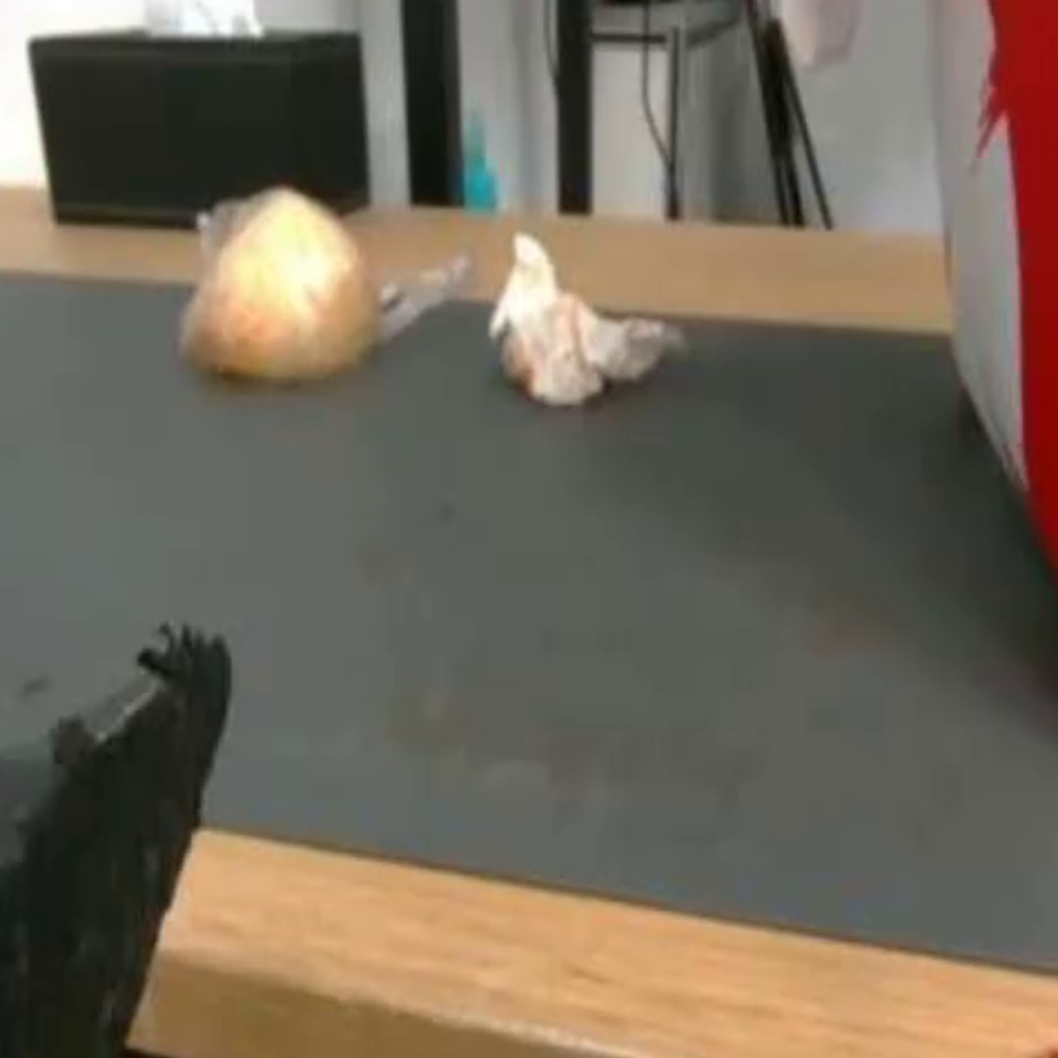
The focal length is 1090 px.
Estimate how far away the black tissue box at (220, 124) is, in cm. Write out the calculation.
True size: about 22.7 cm
Edges: (41, 132), (364, 119)
Size in pixels = sqrt((364 - 41)^2 + (132 - 119)^2) = 323 px
Depth = focal length * true size / size in pixels = 1090 * 22.7 / 323 = 76.6 cm
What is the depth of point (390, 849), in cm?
24.9
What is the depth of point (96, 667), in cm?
30.9
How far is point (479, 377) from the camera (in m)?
0.504
